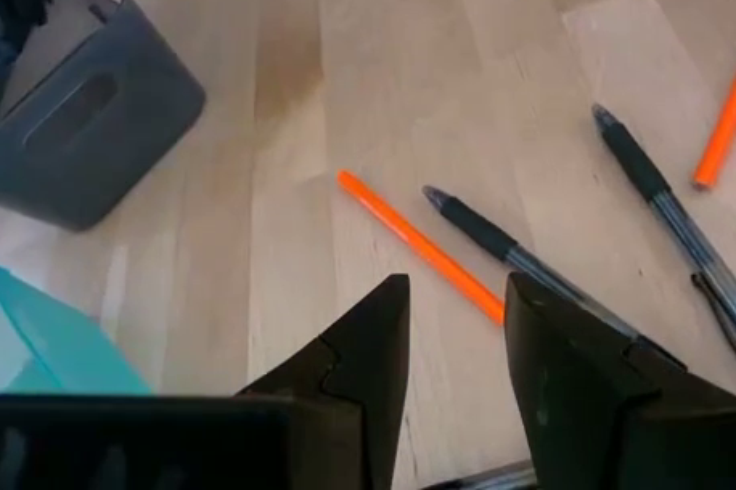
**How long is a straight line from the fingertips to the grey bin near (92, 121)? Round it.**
26 cm

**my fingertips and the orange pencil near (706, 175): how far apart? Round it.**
15 cm

